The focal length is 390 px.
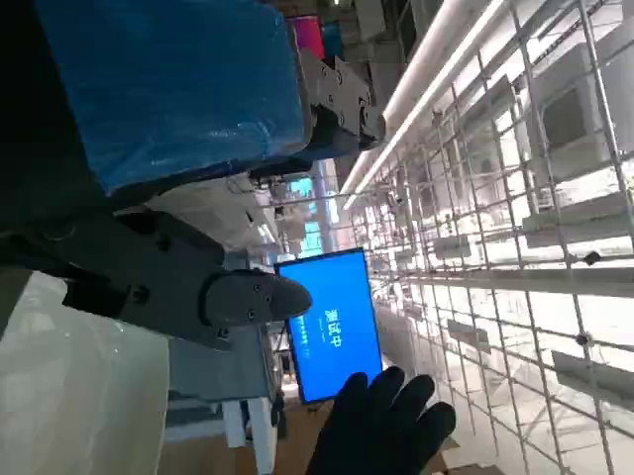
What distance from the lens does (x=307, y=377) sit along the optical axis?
1479 millimetres

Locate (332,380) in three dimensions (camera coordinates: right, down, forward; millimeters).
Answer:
(64, 540, 1490)

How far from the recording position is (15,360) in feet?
0.88

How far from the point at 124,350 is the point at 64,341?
3.33 inches

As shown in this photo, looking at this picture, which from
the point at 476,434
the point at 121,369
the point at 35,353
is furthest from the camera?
the point at 476,434

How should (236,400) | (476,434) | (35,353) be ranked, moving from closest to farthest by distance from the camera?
(35,353)
(236,400)
(476,434)

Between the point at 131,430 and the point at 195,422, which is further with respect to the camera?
the point at 195,422

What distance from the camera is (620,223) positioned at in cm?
238.0

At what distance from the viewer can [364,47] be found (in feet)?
15.67

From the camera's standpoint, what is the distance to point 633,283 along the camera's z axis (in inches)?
89.26

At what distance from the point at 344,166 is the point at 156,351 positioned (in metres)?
5.16

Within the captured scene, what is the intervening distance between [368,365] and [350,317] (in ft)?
0.67

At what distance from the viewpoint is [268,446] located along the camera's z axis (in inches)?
49.66

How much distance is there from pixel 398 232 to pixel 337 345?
4.03m

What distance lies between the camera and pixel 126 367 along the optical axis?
1.329 ft

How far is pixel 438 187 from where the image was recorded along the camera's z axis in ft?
15.01

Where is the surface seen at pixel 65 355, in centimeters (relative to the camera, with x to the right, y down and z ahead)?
(-21.4, 9.9, 33.0)

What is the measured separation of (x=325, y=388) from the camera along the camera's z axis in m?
1.49

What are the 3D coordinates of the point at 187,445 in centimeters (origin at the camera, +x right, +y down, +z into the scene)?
(-50.0, 80.4, 150.5)

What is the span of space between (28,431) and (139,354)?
146mm

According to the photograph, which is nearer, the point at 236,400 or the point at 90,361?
the point at 90,361

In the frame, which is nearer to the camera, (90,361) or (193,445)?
(90,361)

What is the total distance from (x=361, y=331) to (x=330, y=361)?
16.6 centimetres
